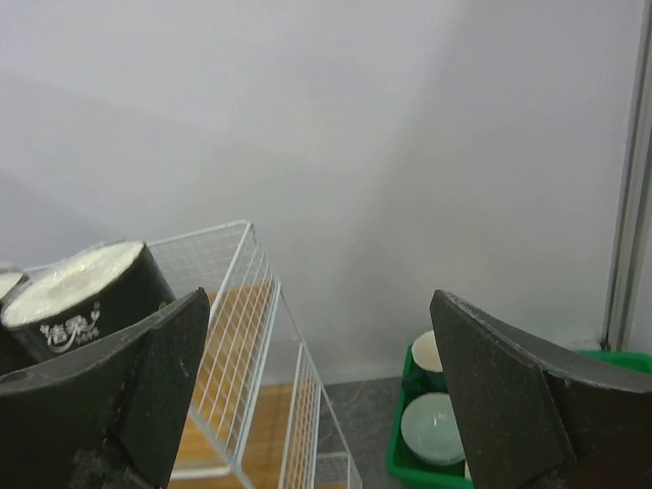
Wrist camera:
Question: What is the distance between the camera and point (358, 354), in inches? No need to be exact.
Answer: 31 inches.

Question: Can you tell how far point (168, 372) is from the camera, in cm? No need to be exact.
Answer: 11 centimeters.

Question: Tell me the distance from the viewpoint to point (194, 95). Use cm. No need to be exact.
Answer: 55 centimeters.

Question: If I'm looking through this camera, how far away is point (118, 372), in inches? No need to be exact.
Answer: 3 inches.

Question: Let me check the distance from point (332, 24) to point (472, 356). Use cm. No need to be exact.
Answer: 49 centimeters.

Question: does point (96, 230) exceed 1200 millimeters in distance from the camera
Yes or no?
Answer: No.

